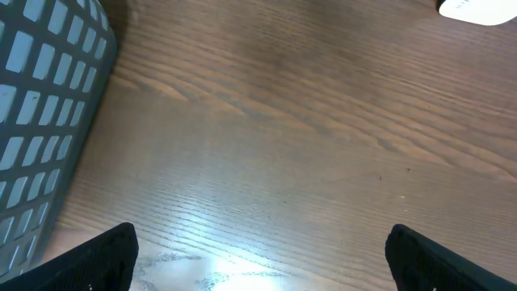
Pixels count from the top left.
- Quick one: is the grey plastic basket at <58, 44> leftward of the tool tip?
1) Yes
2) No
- 1) Yes
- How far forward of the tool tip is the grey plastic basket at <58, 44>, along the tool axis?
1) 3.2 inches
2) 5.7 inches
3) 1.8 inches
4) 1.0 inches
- 2) 5.7 inches
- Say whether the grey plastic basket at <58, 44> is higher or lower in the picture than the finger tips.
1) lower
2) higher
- 2) higher
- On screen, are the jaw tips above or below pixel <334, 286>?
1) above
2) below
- 1) above
